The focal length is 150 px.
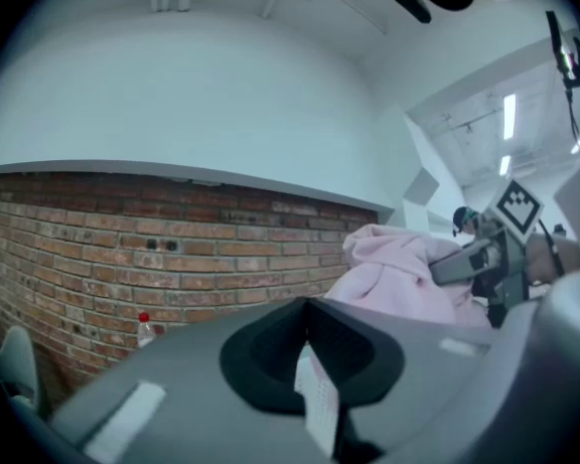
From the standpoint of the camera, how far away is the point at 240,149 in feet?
1.431

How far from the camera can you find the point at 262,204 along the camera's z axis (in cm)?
59.9

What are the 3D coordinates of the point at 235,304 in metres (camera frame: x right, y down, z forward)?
(-0.201, 0.263, 0.514)

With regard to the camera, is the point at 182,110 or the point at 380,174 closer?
the point at 182,110

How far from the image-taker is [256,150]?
0.459m

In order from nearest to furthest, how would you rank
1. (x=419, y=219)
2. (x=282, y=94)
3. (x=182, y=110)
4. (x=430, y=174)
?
(x=182, y=110)
(x=282, y=94)
(x=430, y=174)
(x=419, y=219)

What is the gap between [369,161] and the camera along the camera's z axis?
72.1cm

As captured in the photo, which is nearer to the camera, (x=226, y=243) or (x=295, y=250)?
(x=226, y=243)

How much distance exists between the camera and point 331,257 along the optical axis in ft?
2.340

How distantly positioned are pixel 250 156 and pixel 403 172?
84.9 cm

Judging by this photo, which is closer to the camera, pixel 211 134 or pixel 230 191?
pixel 211 134

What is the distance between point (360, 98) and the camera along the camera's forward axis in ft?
2.714

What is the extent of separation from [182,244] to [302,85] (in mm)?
911

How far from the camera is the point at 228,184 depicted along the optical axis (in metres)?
0.549

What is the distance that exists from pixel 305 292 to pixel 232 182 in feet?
1.725

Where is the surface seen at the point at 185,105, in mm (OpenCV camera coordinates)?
(-361, -418, 364)

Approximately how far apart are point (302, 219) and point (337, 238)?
0.217 metres

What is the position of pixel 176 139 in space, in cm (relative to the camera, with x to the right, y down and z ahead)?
(-34.4, -27.0, 35.6)

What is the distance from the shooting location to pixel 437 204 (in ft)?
3.821

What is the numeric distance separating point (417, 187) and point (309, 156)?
2.365 feet

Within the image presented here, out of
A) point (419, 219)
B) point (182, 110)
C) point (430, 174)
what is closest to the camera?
point (182, 110)

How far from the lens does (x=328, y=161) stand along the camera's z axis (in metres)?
0.586

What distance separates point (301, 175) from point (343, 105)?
2.133 feet
